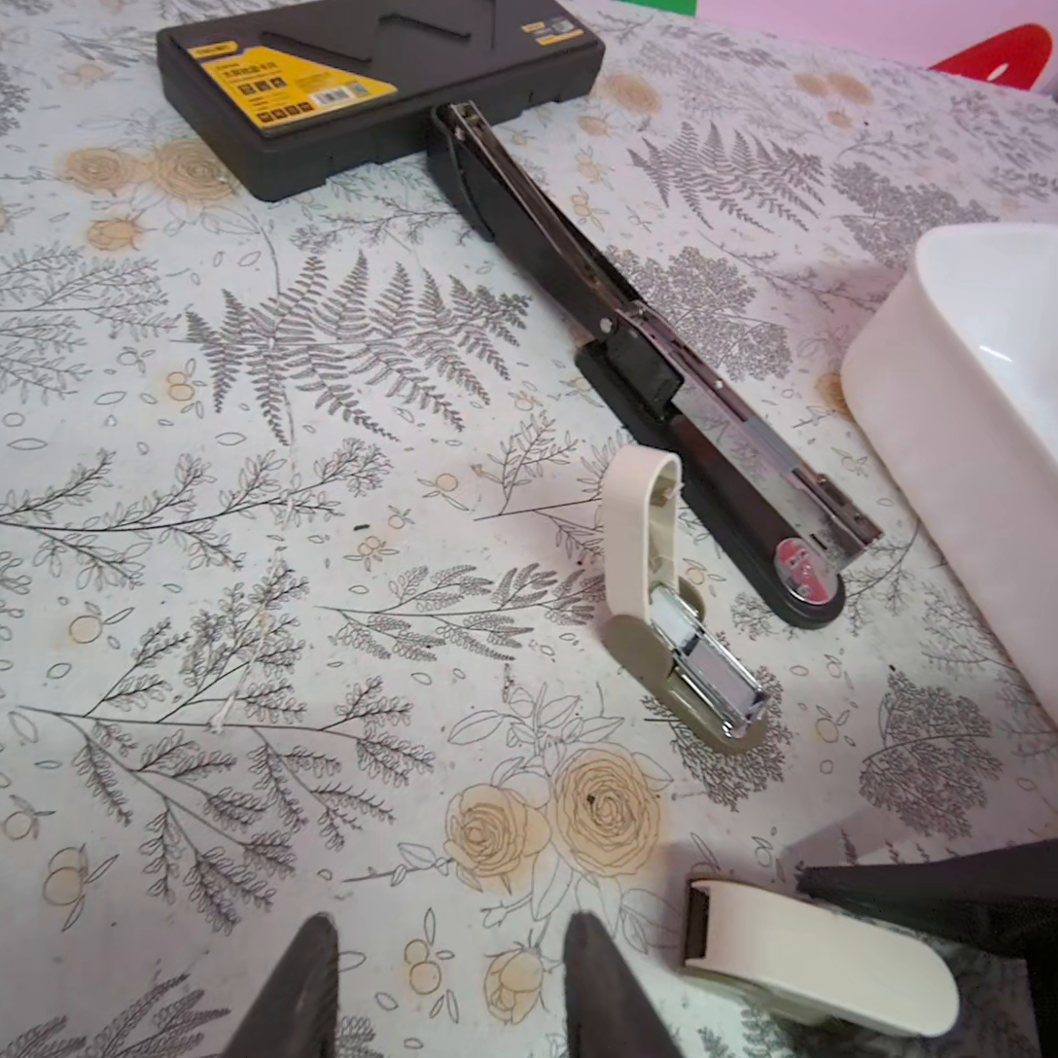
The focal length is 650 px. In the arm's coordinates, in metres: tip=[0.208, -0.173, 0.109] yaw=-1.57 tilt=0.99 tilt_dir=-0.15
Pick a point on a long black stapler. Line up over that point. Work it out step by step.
Long black stapler: at (661, 370)
Where the gripper would land: (364, 959)
Offset right in the picture: about 0.109 m
Offset up in the picture: about 0.203 m
Picture right, in the arm's axes = (cos(yaw), sin(yaw)) = (cos(-1.57), sin(-1.57)) = (0.001, -1.000)
Picture up, in the arm's axes = (-sin(yaw), cos(yaw)) = (1.000, 0.001)
Move = offset right * picture right + offset up * picture up = 0.109 * (0.001, -1.000) + 0.203 * (1.000, 0.001) = (0.203, -0.109) m
Target = tip + move = (0.208, -0.173) + (0.203, -0.109) = (0.411, -0.282) m
Length of the move = sqrt(0.203^2 + (-0.109)^2) = 0.230 m
Lined up before moving (within 0.02 m)? 0.230 >= 0.02, so no
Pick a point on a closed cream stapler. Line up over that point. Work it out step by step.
Closed cream stapler: at (819, 957)
Where the gripper would land: (364, 959)
Offset right in the picture: about 0.119 m
Offset up in the picture: about -0.001 m
Picture right, in the arm's axes = (cos(yaw), sin(yaw)) = (cos(-1.57), sin(-1.57)) = (0.001, -1.000)
Picture up, in the arm's axes = (-sin(yaw), cos(yaw)) = (1.000, 0.001)
Move = offset right * picture right + offset up * picture up = 0.119 * (0.001, -1.000) + (-0.001) * (1.000, 0.001) = (-0.001, -0.119) m
Target = tip + move = (0.208, -0.173) + (-0.001, -0.119) = (0.207, -0.292) m
Length of the move = sqrt((-0.001)^2 + (-0.119)^2) = 0.119 m
Lined up before moving (within 0.02 m)? 0.119 >= 0.02, so no
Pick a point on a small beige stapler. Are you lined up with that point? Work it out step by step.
Small beige stapler: at (679, 611)
Where the gripper would land: (364, 959)
Offset right in the picture: about 0.103 m
Offset up in the picture: about 0.101 m
Picture right, in the arm's axes = (cos(yaw), sin(yaw)) = (cos(-1.57), sin(-1.57)) = (0.001, -1.000)
Picture up, in the arm's axes = (-sin(yaw), cos(yaw)) = (1.000, 0.001)
Move = offset right * picture right + offset up * picture up = 0.103 * (0.001, -1.000) + 0.101 * (1.000, 0.001) = (0.101, -0.103) m
Target = tip + move = (0.208, -0.173) + (0.101, -0.103) = (0.309, -0.276) m
Length of the move = sqrt(0.101^2 + (-0.103)^2) = 0.144 m
Lined up (within 0.02 m)? 0.144 >= 0.02, so no
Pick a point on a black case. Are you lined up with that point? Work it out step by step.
Black case: at (354, 76)
Where the gripper would land: (364, 959)
Offset right in the picture: about -0.031 m
Offset up in the picture: about 0.354 m
Picture right, in the arm's axes = (cos(yaw), sin(yaw)) = (cos(-1.57), sin(-1.57)) = (0.001, -1.000)
Picture up, in the arm's axes = (-sin(yaw), cos(yaw)) = (1.000, 0.001)
Move = offset right * picture right + offset up * picture up = -0.031 * (0.001, -1.000) + 0.354 * (1.000, 0.001) = (0.354, 0.031) m
Target = tip + move = (0.208, -0.173) + (0.354, 0.031) = (0.562, -0.142) m
Length of the move = sqrt(0.354^2 + 0.031^2) = 0.355 m
Lined up (within 0.02 m)? 0.355 >= 0.02, so no
